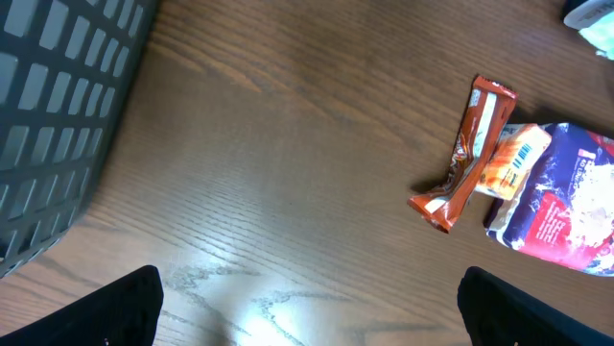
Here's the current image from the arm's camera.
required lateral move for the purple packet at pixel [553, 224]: right
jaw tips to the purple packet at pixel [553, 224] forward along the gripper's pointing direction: 17.6 cm
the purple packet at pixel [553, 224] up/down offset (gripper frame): 10.3 cm down
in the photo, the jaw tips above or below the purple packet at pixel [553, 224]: below
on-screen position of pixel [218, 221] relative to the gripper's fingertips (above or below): above
